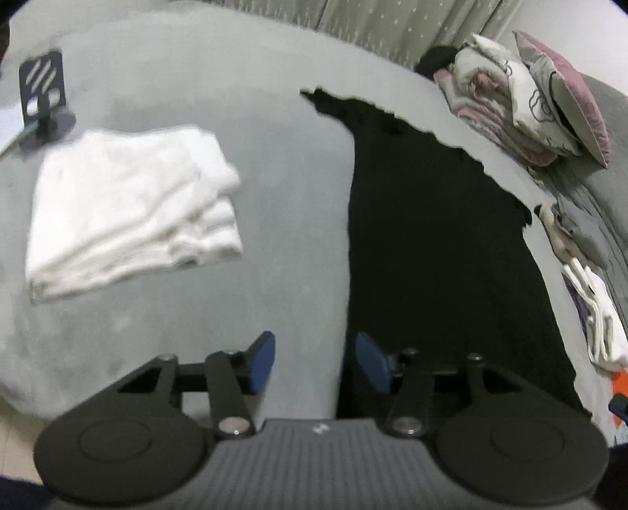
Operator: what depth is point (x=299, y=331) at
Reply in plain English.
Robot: It's 200 millimetres away.
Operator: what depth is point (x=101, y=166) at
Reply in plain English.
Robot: It's 193 millimetres away.
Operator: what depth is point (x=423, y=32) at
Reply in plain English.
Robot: It's 1695 millimetres away.
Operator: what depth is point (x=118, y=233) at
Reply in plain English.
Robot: It's 171 millimetres away.
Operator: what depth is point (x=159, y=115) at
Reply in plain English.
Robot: It's 284 millimetres away.
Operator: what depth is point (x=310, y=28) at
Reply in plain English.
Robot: It's 1785 millimetres away.
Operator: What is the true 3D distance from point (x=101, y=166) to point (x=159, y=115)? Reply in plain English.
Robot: Roughly 135 millimetres.
